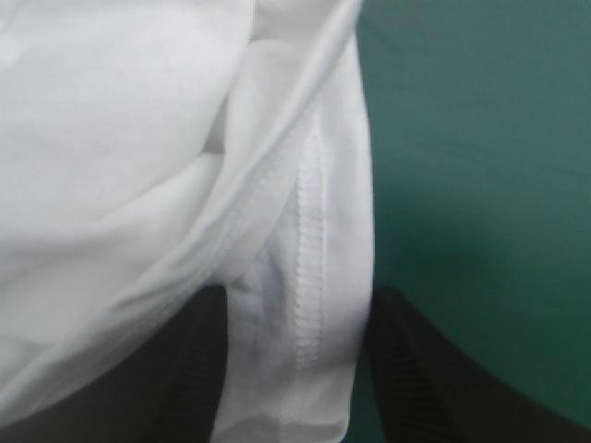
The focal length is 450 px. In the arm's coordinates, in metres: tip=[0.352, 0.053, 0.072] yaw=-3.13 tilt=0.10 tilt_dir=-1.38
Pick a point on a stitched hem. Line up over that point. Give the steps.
Stitched hem: pixel (307, 268)
Where the gripper would land: (299, 319)
Error right in the picture ≈ 0.001 m
Error up in the picture ≈ 0.019 m
Picture right, in the arm's axes = (cos(yaw), sin(yaw)) = (cos(-3.13), sin(-3.13)) = (-1.000, -0.012)
Picture up, in the arm's axes = (-sin(yaw), cos(yaw)) = (0.012, -1.000)
Move = error right × picture right + error up × picture up = 0.001 × (-1.000, -0.012) + 0.019 × (0.012, -1.000) = (-0.001, -0.019) m
Goal = tip + move = (0.352, 0.053) + (-0.001, -0.019) = (0.351, 0.034) m
Length of the move = √((-0.001)² + (-0.019)²) = 0.019 m
Lined up before the move (within 0.02 m)? 0.019 < 0.02, so yes
